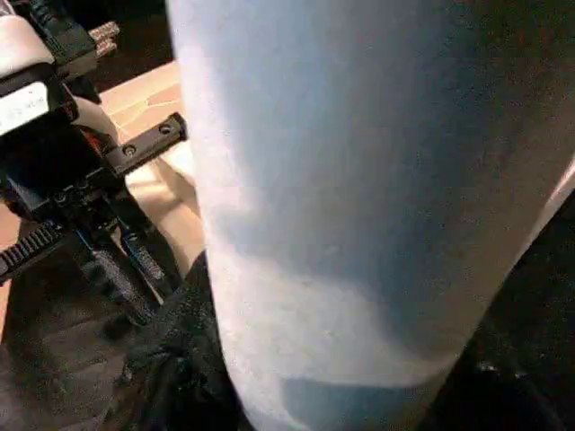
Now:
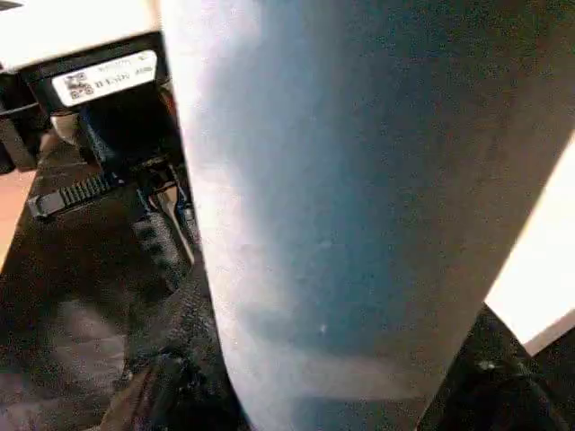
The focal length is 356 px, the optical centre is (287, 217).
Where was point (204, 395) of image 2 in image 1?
on the gripper
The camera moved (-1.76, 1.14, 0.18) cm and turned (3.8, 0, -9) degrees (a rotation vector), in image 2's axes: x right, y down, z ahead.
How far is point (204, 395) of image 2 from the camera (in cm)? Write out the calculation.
Same point in image 1: it moves with the camera, so can't triangulate
Depth ≈ 7.3 cm
